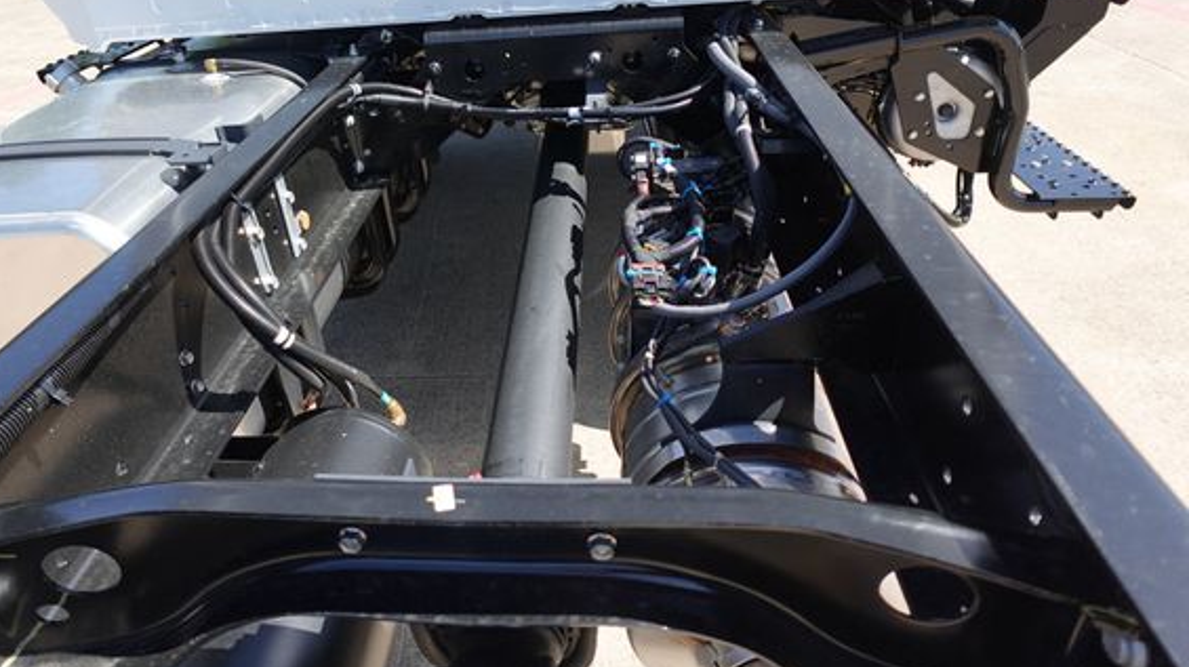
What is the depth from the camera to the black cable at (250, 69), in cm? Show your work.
Edge pixels: (202, 62), (304, 78)
Physical size parallel to the image plane ≈ 21.1 cm
Size in the image = √((304 − 202)² + (78 − 62)²) = 103 px
Focal length ≈ 750 px
Depth = focal length × physical size ÷ size in the image = 750 × 21.1 ÷ 103 = 153.6 cm
